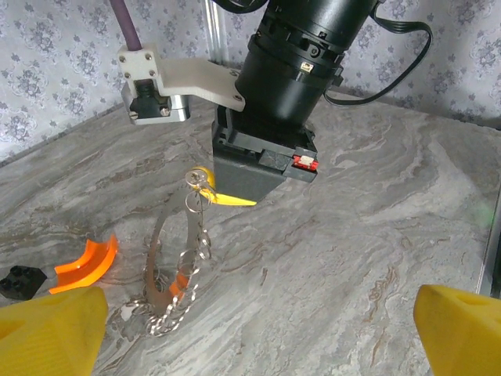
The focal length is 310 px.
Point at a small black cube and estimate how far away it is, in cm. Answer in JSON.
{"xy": [23, 281], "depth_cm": 33.8}
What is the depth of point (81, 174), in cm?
50.6
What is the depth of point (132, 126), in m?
0.612
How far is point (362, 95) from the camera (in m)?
0.729
